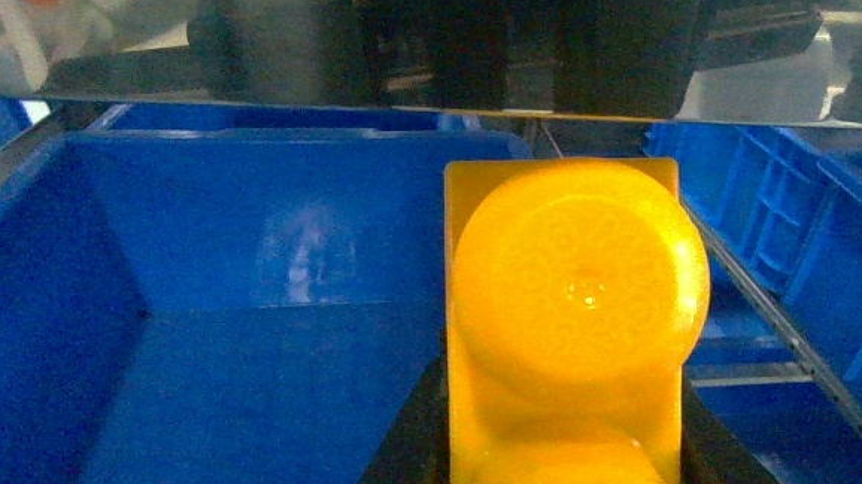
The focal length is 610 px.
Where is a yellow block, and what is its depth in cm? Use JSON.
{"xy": [573, 370], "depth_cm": 6.6}
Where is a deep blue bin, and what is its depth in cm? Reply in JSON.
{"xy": [224, 401], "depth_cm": 46.9}
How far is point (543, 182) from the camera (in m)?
0.07
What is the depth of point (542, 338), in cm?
6.5
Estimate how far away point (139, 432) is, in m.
0.44
